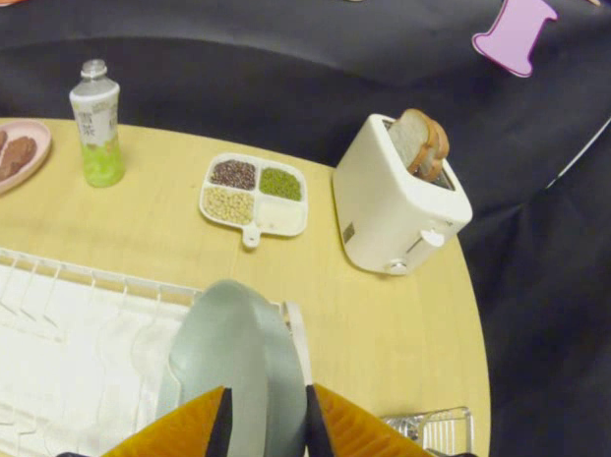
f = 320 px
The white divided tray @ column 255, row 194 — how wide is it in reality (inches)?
6.7 inches
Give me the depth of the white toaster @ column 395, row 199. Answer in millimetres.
360 millimetres
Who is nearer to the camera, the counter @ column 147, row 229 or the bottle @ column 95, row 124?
The bottle
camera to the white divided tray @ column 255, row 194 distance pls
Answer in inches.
19.2 inches
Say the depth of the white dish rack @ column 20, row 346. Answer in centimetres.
26.1 centimetres
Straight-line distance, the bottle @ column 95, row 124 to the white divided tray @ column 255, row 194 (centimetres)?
27.3 centimetres
